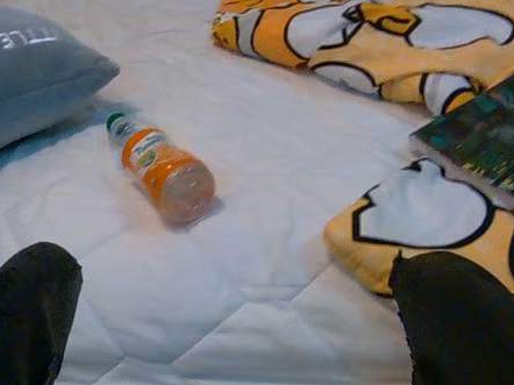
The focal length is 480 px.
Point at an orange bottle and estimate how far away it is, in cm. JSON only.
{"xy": [173, 177], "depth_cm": 37.8}
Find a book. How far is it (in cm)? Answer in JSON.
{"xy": [507, 142], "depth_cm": 37.1}
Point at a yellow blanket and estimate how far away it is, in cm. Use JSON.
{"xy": [427, 30], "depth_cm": 49.4}
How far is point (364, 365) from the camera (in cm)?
33.0
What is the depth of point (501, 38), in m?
0.467
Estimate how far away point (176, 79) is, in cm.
62.9
